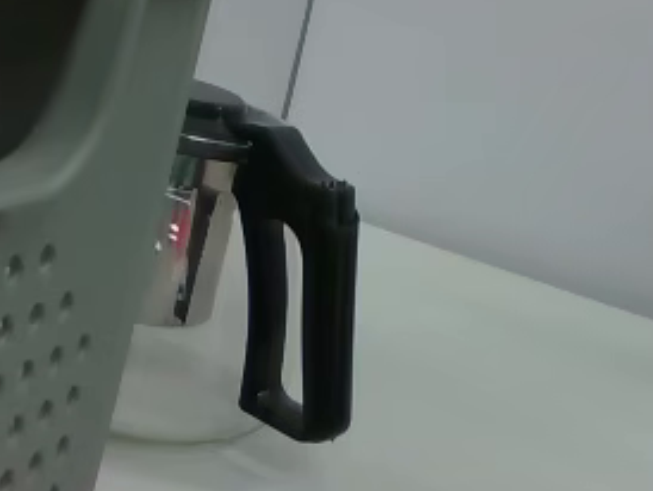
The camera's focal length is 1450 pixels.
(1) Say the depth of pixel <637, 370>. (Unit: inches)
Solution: 29 in
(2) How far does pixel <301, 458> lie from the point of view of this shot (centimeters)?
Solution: 53 cm
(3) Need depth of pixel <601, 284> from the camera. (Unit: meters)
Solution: 0.88 m
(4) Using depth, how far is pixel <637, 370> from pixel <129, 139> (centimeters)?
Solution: 54 cm
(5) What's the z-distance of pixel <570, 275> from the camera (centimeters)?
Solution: 88 cm
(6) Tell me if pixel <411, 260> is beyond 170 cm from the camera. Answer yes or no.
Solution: No
